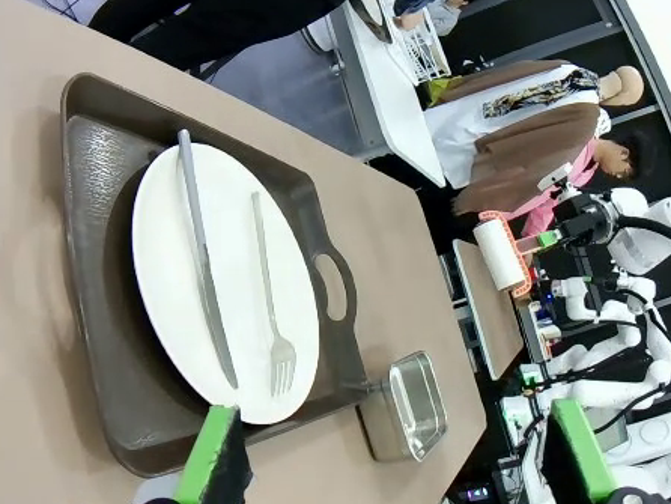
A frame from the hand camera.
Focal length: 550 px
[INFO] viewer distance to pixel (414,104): 1.727 m
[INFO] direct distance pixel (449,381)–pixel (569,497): 0.955 m
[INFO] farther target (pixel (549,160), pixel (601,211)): pixel (549,160)
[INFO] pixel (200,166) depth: 0.484 m
